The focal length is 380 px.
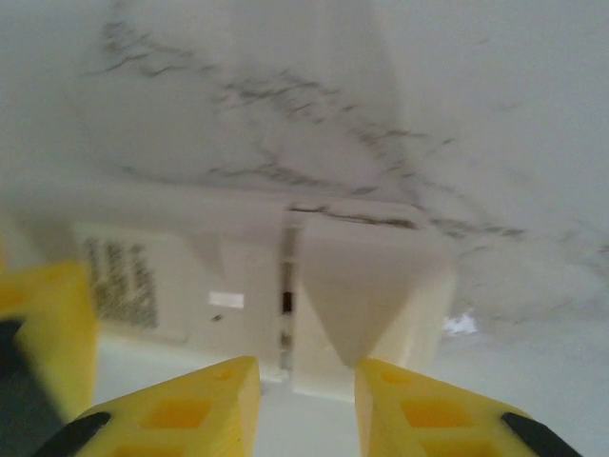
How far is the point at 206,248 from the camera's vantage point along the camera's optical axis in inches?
3.76

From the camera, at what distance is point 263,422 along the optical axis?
0.130 metres

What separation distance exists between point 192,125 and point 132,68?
23 millimetres

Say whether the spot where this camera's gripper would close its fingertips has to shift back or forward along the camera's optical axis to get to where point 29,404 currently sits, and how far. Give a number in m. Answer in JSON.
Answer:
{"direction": "back", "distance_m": 0.019}

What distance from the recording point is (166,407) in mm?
70

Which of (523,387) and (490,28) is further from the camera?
(523,387)

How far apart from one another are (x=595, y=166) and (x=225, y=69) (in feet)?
0.314

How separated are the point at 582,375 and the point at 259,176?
10.7cm

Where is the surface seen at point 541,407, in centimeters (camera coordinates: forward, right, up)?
(10.9, 7.0, -5.2)

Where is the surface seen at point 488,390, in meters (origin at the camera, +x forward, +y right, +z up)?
(0.111, 0.055, -0.048)

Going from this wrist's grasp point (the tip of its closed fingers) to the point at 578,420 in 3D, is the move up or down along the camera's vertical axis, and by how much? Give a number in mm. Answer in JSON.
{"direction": "down", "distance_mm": 19}

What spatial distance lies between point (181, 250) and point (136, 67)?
5.4 cm

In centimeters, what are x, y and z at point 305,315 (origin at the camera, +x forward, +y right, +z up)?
(9.3, 0.0, -2.1)

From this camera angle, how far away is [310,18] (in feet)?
0.303

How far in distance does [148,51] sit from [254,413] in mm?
99

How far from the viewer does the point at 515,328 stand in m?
0.104

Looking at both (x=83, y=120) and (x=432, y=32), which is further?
(x=83, y=120)

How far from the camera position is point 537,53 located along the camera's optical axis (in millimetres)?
85

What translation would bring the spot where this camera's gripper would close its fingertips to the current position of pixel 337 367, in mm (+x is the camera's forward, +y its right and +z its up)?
(5, 8, 0)

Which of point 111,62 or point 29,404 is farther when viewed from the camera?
point 111,62

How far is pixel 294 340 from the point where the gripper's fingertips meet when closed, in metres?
0.009

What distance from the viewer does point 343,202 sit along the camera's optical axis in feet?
0.336

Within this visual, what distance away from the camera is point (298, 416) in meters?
0.127

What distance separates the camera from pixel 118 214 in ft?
0.326
